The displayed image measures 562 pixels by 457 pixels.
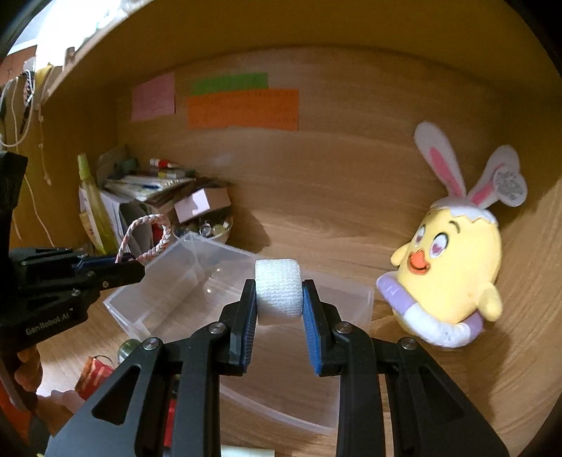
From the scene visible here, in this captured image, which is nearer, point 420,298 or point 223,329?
point 223,329

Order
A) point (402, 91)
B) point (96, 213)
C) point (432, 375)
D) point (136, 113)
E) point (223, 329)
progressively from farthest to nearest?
point (136, 113) → point (96, 213) → point (402, 91) → point (223, 329) → point (432, 375)

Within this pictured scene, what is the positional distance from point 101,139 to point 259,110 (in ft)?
1.360

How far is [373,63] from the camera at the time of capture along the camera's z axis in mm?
202

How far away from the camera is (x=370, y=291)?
0.711 feet

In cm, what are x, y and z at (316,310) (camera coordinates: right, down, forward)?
(1.7, 3.3, 9.0)

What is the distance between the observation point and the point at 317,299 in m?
0.098

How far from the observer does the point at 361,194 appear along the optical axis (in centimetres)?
30.6

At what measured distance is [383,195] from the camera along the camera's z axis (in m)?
0.294

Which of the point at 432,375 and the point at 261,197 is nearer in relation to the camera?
the point at 432,375

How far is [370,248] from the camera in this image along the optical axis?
1.128 ft

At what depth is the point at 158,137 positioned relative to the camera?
0.373 metres

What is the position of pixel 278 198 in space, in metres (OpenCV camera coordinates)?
(0.001, -0.058, 0.359)

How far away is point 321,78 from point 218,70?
0.170m

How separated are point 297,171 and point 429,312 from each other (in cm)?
26.5

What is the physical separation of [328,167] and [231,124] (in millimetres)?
172

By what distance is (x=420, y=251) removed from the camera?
214 millimetres
